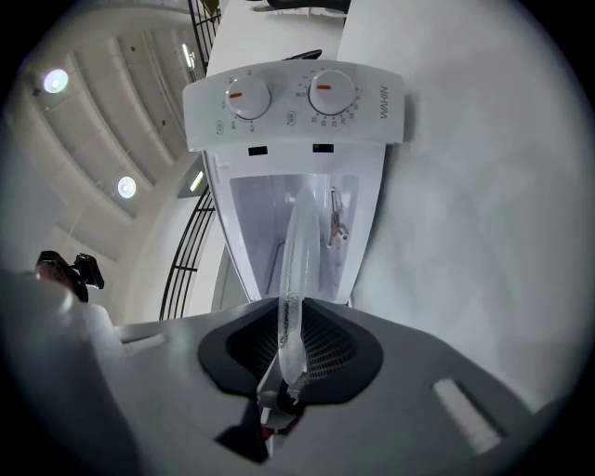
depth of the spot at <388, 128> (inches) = 4.1
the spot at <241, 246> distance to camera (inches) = 8.7
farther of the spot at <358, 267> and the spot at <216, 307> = spot at <216, 307>
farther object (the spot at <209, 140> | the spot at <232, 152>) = spot at <232, 152>
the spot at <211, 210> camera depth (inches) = 109.3
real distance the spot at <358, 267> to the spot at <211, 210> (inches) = 130.1
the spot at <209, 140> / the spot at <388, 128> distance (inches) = 7.1
